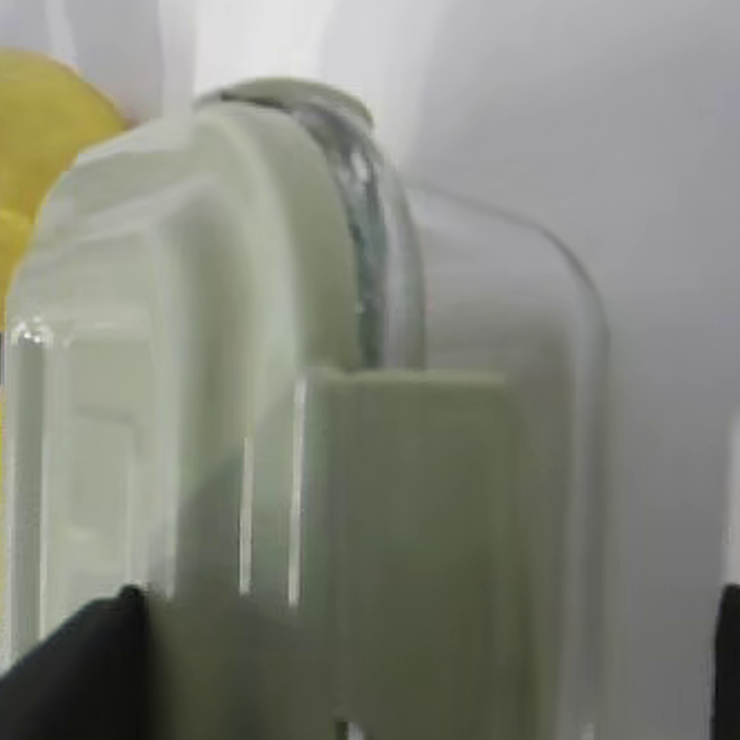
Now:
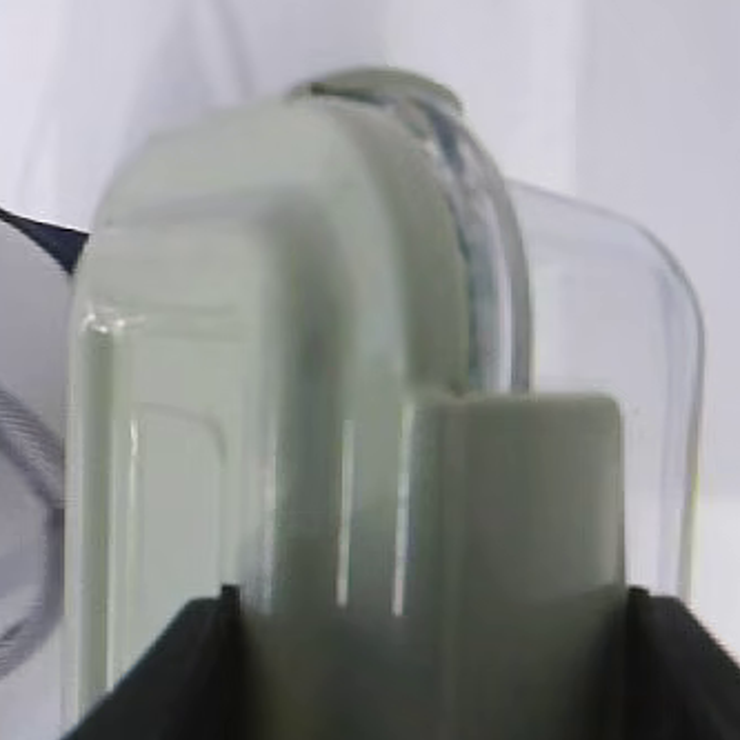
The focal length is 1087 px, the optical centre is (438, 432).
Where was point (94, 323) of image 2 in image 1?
moved
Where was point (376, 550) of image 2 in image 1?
moved
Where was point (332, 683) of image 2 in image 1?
moved
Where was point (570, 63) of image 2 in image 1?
out of view
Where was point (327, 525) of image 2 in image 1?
moved
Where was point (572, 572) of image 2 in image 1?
moved
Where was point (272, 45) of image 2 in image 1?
out of view
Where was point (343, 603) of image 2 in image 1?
moved
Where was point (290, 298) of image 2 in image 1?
moved
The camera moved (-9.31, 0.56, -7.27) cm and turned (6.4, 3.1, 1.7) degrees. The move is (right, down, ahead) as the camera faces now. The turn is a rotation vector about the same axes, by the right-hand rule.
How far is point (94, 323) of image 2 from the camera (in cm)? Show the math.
In image 1: it moved, so can't triangulate
Estimated depth ≈ 14.2 cm
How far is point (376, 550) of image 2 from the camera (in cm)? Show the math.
In image 1: it moved, so can't triangulate
Estimated depth ≈ 9.6 cm
